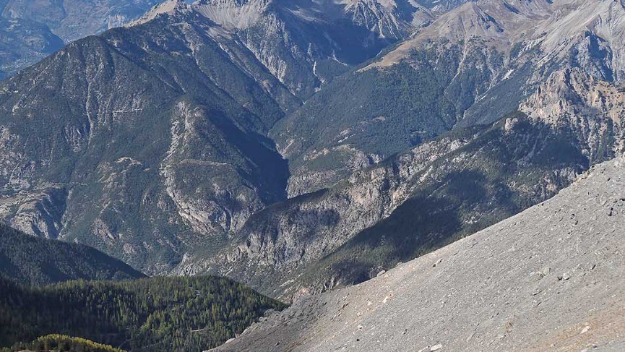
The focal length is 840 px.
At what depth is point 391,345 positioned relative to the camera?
73341mm

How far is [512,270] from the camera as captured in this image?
252 ft

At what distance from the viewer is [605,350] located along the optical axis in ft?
140

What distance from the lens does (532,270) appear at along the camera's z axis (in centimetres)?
7464

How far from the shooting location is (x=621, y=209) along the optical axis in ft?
243

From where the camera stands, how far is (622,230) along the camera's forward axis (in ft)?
229

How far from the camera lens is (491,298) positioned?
7250cm

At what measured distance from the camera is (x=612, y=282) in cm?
6083
